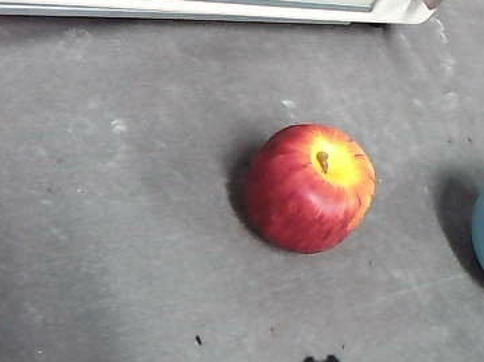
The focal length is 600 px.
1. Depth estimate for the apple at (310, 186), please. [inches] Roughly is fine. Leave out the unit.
13
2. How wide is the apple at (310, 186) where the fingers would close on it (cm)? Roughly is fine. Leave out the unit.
8
